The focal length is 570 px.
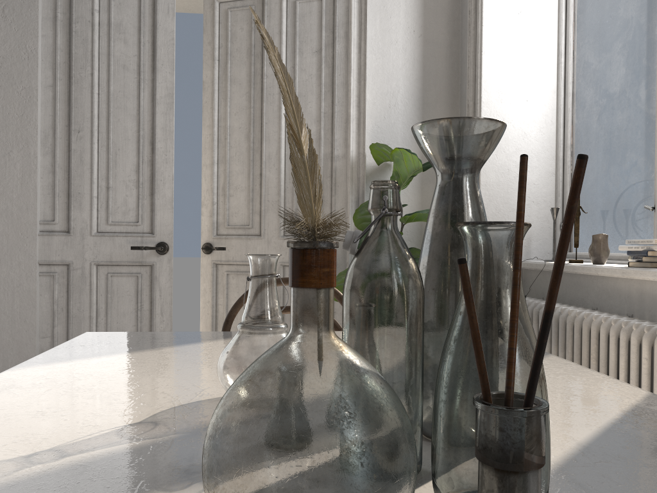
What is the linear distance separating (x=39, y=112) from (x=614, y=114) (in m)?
3.21

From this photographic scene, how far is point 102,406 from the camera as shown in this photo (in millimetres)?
815

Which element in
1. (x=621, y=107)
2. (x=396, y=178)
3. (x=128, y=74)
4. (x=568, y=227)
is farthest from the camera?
(x=128, y=74)

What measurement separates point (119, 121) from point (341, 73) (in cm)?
140

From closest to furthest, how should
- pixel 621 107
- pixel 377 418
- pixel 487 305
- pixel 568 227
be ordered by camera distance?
pixel 568 227 → pixel 377 418 → pixel 487 305 → pixel 621 107

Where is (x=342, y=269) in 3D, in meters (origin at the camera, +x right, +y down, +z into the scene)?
(0.09, 0.12, 3.60)

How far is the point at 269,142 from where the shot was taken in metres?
3.74

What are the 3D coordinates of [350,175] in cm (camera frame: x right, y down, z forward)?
(14, -47, 356)

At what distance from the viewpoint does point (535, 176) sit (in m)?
3.32

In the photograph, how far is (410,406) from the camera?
0.57 meters

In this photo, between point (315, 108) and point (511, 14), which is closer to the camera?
point (511, 14)

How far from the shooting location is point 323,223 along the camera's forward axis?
0.42 m

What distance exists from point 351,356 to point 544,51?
341 cm

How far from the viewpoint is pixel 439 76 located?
363cm

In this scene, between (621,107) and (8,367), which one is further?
(8,367)

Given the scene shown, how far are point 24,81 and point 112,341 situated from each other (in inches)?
106

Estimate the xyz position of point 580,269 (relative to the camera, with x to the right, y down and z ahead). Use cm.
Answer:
(115, 8, 259)

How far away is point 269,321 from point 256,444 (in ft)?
1.54

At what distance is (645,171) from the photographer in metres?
2.62

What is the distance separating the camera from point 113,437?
68cm

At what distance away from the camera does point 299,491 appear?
343mm

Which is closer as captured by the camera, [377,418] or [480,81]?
[377,418]

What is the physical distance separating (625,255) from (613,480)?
244 cm
